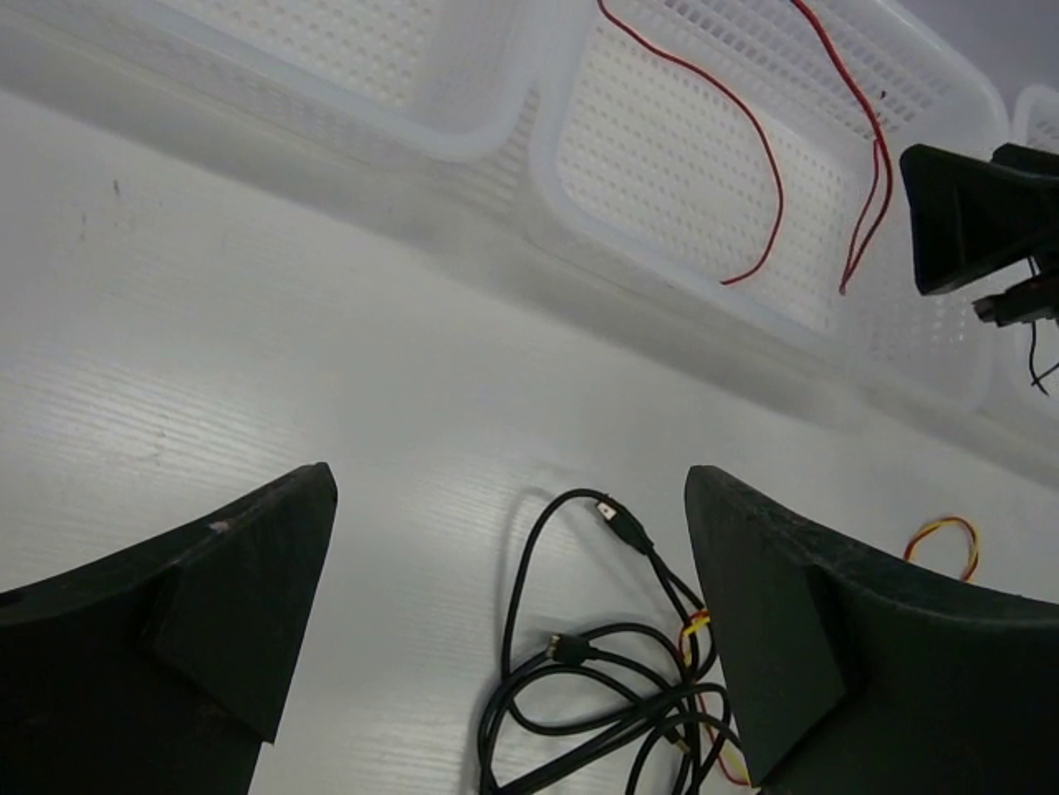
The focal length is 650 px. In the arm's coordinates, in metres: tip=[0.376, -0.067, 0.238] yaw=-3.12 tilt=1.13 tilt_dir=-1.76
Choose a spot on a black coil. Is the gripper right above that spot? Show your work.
Black coil: pixel (571, 663)
Going straight down, the gripper lands at: (355, 509)
Offset right in the image ≈ 0.125 m
Offset up in the image ≈ -0.088 m
Image right, in the arm's axes = (cos(yaw), sin(yaw)) = (cos(-3.12), sin(-3.12)) = (-1.000, -0.022)
Image up, in the arm's axes = (-sin(yaw), cos(yaw)) = (0.022, -1.000)
Move = offset right · image right + offset up · image up = 0.125 · (-1.000, -0.022) + (-0.088) · (0.022, -1.000) = (-0.127, 0.085) m
Target = tip + move = (0.376, -0.067) + (-0.127, 0.085) = (0.249, 0.018) m
Distance to move = √((-0.127)² + 0.085²) = 0.153 m
Lined up (within 0.02 m)? 0.153 ≥ 0.02, so no
